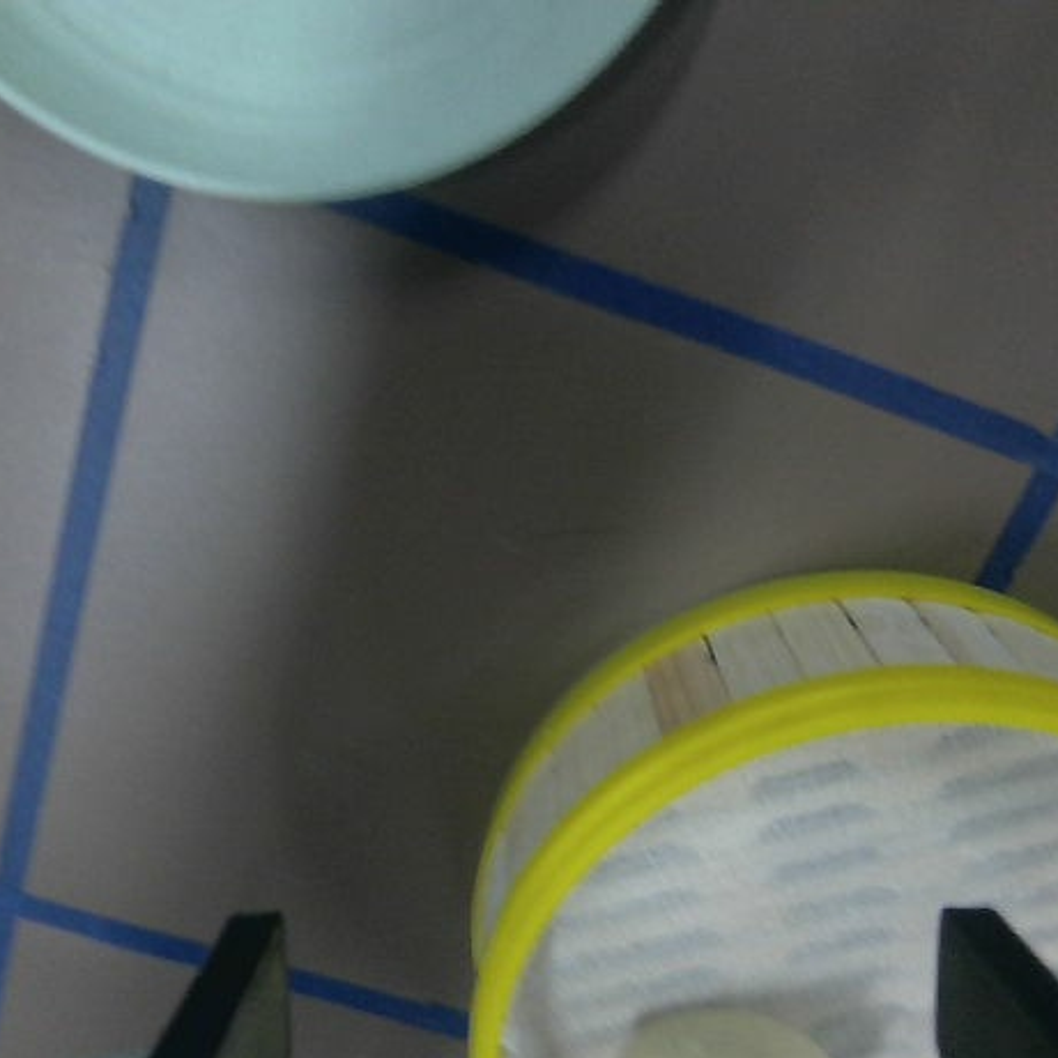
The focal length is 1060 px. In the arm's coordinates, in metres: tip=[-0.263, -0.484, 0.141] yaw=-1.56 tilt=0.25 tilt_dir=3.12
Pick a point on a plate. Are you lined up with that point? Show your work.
Plate: at (226, 97)
Where the gripper would land: (570, 580)
Gap right in the image ~ -0.081 m
Gap up in the image ~ 0.124 m
Image right, in the arm's axes = (cos(yaw), sin(yaw)) = (cos(-1.56), sin(-1.56)) = (0.011, -1.000)
Image up, in the arm's axes = (-sin(yaw), cos(yaw)) = (1.000, 0.011)
Move = gap right * image right + gap up * image up = -0.081 * (0.011, -1.000) + 0.124 * (1.000, 0.011) = (0.123, 0.082) m
Goal = tip + move = (-0.263, -0.484) + (0.123, 0.082) = (-0.140, -0.402) m
Length of the move = sqrt(0.123**2 + 0.082**2) = 0.148 m
Lined up (within 0.02 m)? 0.148 >= 0.02, so no
